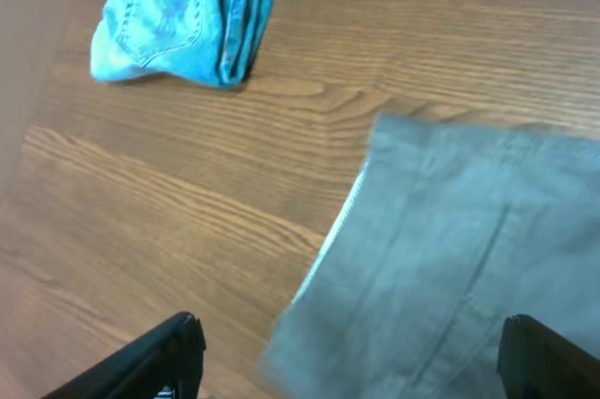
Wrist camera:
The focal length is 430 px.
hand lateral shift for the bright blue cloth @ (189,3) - 16.0 centimetres to the left
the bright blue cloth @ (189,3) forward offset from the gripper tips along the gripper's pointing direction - 37.4 centimetres
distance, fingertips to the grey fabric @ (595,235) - 20.1 centimetres
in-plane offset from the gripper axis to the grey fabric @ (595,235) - 13.8 centimetres to the right and 5.7 centimetres down
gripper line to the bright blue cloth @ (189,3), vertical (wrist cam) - 5.7 centimetres up
